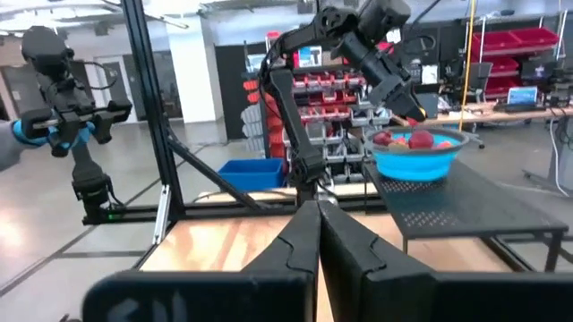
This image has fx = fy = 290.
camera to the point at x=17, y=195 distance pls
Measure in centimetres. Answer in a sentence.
From where the picture was taken, the point at x=17, y=195 is about 344.6 centimetres away.
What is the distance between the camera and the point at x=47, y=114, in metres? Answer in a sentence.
The point at x=47, y=114 has a depth from the camera of 0.488 metres.
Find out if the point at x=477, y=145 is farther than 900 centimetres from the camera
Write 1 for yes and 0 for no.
0
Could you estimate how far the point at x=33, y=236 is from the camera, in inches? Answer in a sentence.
In this image, the depth of the point at x=33, y=236 is roughly 97.0 inches.
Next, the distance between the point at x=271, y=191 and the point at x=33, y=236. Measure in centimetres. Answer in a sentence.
The Euclidean distance from the point at x=271, y=191 to the point at x=33, y=236 measures 270.9 centimetres.
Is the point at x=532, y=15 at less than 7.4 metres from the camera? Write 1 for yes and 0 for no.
1
